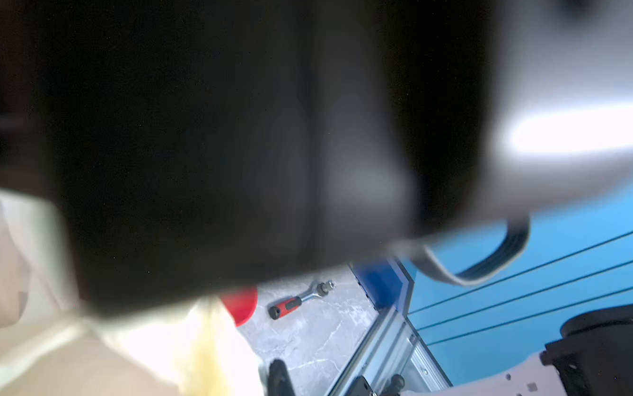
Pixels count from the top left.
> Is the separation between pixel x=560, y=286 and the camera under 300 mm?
No.
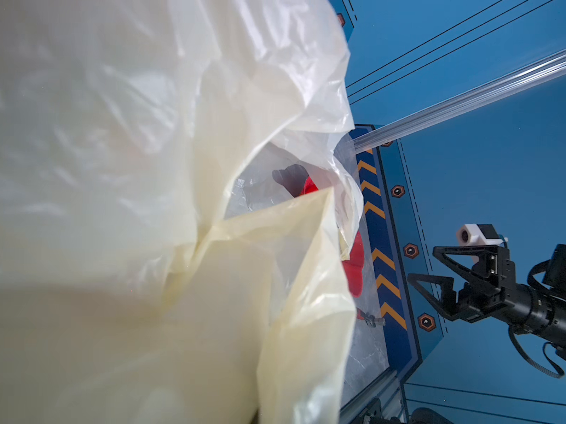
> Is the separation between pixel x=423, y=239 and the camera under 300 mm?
No.
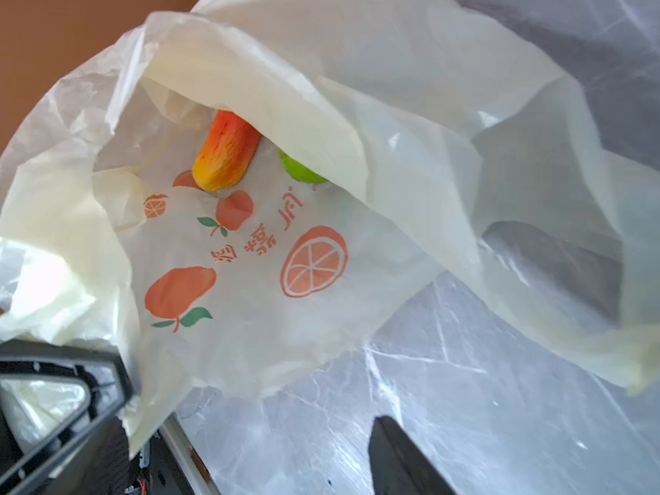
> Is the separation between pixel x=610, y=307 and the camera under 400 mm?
Yes.
